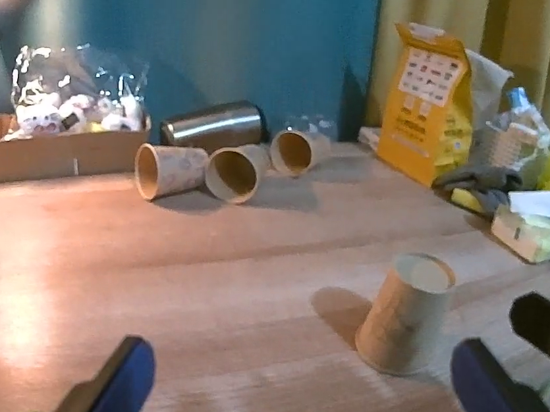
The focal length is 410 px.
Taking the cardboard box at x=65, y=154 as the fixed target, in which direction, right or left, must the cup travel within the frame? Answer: left
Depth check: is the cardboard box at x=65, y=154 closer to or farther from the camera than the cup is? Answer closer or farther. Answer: farther
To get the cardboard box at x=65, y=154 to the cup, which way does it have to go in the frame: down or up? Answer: down
